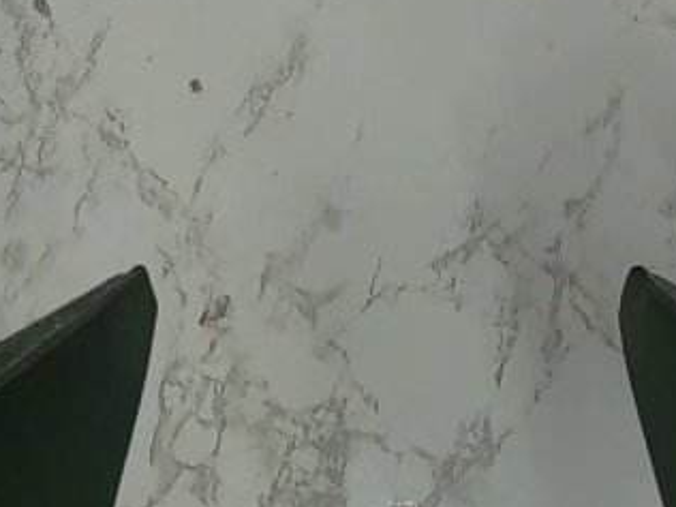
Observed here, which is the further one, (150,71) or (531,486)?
(150,71)

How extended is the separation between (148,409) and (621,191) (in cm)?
16.7

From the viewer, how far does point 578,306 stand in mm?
230

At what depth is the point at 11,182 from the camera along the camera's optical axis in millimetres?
335

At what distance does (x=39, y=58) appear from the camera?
34.3 centimetres

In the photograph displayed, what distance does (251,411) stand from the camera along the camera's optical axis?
269mm

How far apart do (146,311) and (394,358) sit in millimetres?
113

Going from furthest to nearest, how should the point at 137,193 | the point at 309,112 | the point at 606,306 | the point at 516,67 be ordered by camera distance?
the point at 137,193, the point at 309,112, the point at 516,67, the point at 606,306

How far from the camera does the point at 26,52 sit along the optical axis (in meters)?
0.346

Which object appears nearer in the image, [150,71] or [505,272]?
[505,272]

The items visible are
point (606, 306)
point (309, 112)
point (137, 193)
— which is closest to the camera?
point (606, 306)

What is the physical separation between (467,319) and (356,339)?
36mm

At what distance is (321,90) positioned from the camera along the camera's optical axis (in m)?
0.280

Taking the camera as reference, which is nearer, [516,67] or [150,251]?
[516,67]

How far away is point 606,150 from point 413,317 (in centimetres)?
7.5

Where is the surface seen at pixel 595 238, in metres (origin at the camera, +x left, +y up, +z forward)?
(-0.072, 0.004, 0.231)

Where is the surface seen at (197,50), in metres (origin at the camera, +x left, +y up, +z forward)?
(0.052, 0.075, 0.307)

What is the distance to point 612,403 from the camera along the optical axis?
0.222 m

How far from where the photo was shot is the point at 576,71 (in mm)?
242

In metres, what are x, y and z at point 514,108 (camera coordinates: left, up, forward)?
(-0.054, 0.044, 0.249)

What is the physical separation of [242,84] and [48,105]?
0.298 ft

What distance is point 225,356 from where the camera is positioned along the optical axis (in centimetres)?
27.7

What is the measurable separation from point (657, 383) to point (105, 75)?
25.5cm
